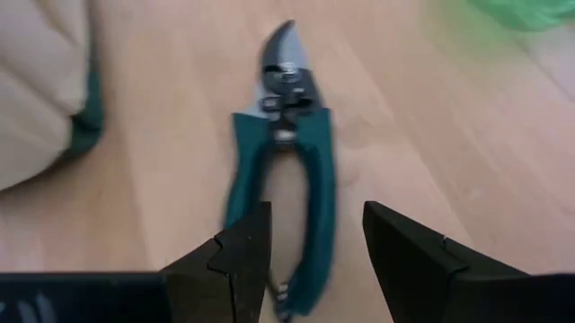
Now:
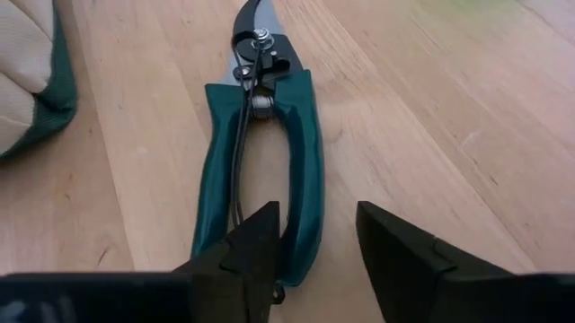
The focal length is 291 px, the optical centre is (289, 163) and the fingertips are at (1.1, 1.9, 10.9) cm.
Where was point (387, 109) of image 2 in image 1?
[401, 157]
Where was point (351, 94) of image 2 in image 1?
[369, 139]
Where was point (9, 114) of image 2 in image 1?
[48, 134]
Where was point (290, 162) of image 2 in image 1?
[308, 200]
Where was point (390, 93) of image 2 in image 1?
[404, 141]
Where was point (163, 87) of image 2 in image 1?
[189, 114]
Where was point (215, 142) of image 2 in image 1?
[238, 172]
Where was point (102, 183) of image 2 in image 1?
[128, 205]
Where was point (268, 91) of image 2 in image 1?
[290, 125]
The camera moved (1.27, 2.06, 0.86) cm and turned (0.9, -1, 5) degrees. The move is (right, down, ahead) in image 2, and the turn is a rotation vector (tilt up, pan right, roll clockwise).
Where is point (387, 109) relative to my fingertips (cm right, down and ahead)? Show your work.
In image 1: (401, 157)
Lens distortion: small
Without the rotation = (401, 157) rotated by (-0.9, 1, -5) degrees = (406, 152)
Disparity in y = 152 − 109 = 43 px
Pixels from centre = 152 − 163 = -11 px
Depth = (focal length × move down − pixels from centre × move ahead) ÷ disparity = (291 × 2.06 − (-11) × 0.86) ÷ 43 = (599.46 − (-9.46)) ÷ 43 = 608.92 ÷ 43 = 14.2 cm
Right of the camera = (x − centre x) × depth ÷ focal length = (387 − 289) × 14.2 ÷ 291 = 4.8 cm
Down from the camera = (y − centre y) × depth ÷ focal length = (109 − 163) × 14.2 ÷ 291 = -2.6 cm
From the fingertips = (right, down, depth) − fingertips = (4.8, -2.6, 14.2) − (1.1, 1.9, 10.9) = (3.7, -4.5, 3.3) cm
Between the fingers? no
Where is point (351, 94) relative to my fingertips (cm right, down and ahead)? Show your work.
In image 1: (369, 139)
Lens distortion: small
Without the rotation = (369, 139) rotated by (-0.9, 1, -5) degrees = (372, 136)
Disparity in y = 136 − 94 = 42 px
Pixels from centre = 136 − 163 = -27 px
Depth = (focal length × move down − pixels from centre × move ahead) ÷ disparity = (291 × 2.06 − (-27) × 0.86) ÷ 42 = (599.46 − (-23.22)) ÷ 42 = 622.68 ÷ 42 = 14.8 cm
Right of the camera = (x − centre x) × depth ÷ focal length = (351 − 289) × 14.8 ÷ 291 = 3.2 cm
Down from the camera = (y − centre y) × depth ÷ focal length = (94 − 163) × 14.8 ÷ 291 = -3.5 cm
From the fingertips = (right, down, depth) − fingertips = (3.2, -3.5, 14.8) − (1.1, 1.9, 10.9) = (2.1, -5.4, 3.9) cm
Between the fingers? no
